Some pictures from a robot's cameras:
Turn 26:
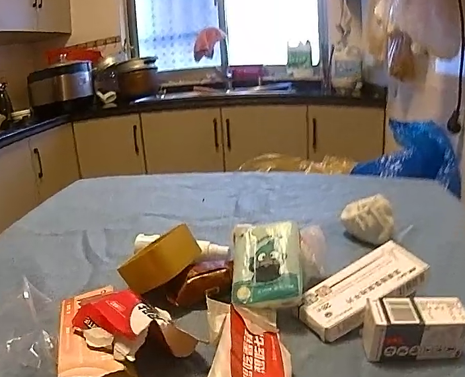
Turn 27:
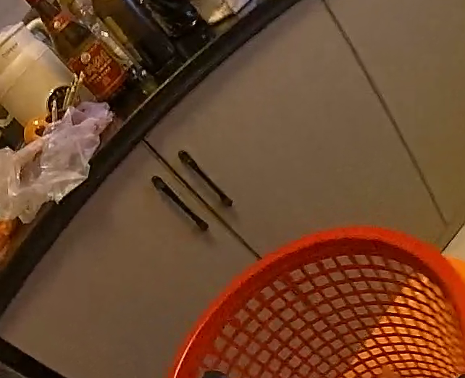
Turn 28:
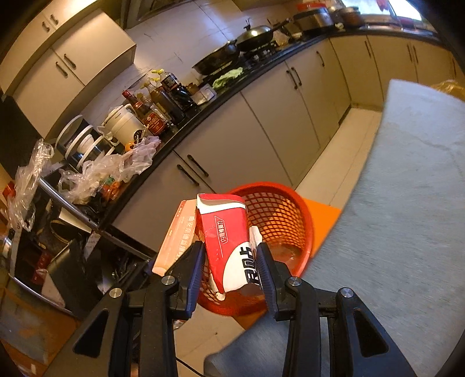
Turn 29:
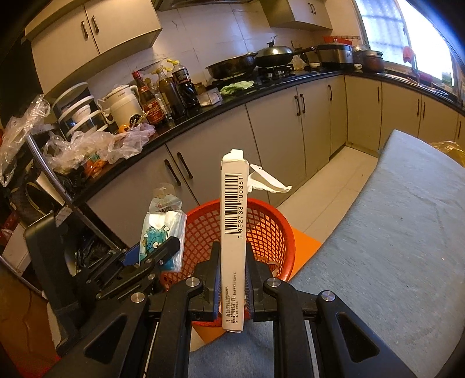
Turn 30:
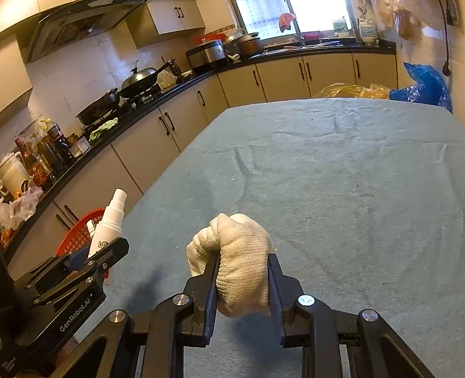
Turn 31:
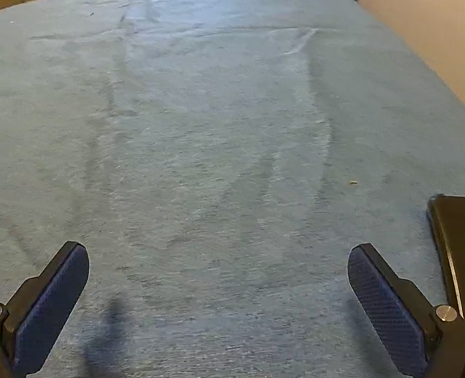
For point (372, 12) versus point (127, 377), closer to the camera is point (127, 377).
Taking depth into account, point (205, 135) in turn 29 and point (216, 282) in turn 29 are 68 cm apart.
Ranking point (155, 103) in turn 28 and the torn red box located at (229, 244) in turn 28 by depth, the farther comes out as point (155, 103) in turn 28.
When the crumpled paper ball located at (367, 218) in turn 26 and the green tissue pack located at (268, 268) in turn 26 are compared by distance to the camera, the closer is the green tissue pack.
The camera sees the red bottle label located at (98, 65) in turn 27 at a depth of 76 cm.
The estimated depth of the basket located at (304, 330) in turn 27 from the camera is 32 cm.
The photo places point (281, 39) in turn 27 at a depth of 72 cm.
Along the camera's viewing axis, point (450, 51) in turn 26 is 82 cm out.
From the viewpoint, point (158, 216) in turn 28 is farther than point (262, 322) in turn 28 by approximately 55 cm.
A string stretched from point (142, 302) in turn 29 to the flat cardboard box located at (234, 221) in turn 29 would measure 6 cm.
